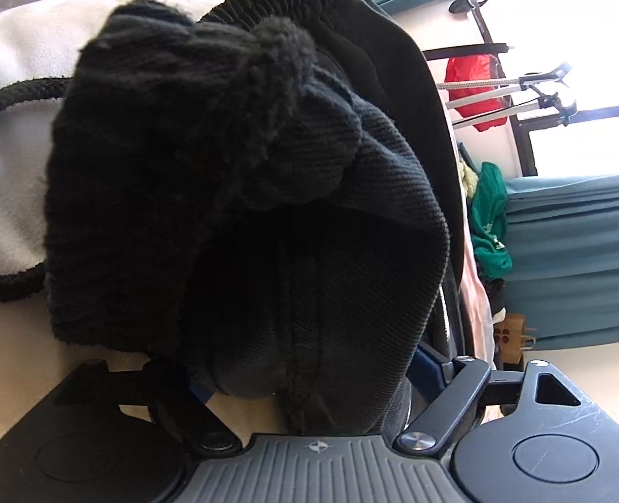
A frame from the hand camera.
### Is pixel (524, 224) less than 69 cm out from the lens? Yes or no?
No.

### camera to pixel (222, 412) distance pls
Measure in cm.
16.8 cm.

### Checking: how far is pixel (222, 412) from pixel (546, 122)? Measure in cm.
210.7 cm.

### How far does the camera sit from pixel (413, 88)? Measure in cm.
25.1 cm.

### Tell me how far into the scene pixel (546, 122) sits, measured from the camera. Measure in cm.
150.9 cm.

### i need the depth for pixel (471, 57)
Measure in cm.
110.8 cm.

### Between pixel (609, 267) and pixel (28, 237), which is further from where the shot was taken?
Pixel (609, 267).

